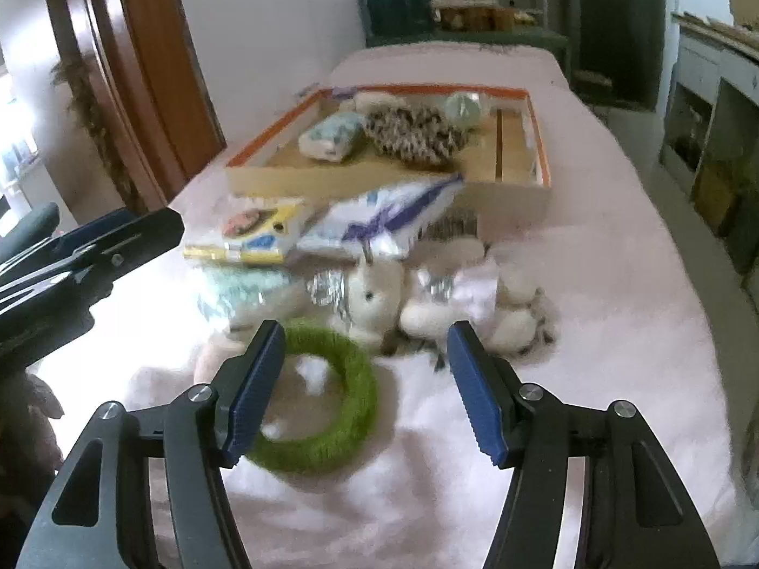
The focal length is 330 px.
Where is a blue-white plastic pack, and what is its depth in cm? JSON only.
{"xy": [388, 219], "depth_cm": 16.7}
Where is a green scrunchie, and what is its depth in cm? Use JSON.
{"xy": [325, 451], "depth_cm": 12.1}
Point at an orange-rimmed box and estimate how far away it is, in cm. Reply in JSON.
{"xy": [502, 166], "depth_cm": 28.2}
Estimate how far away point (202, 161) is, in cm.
41.3
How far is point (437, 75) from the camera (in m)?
0.553
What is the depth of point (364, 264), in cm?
17.7
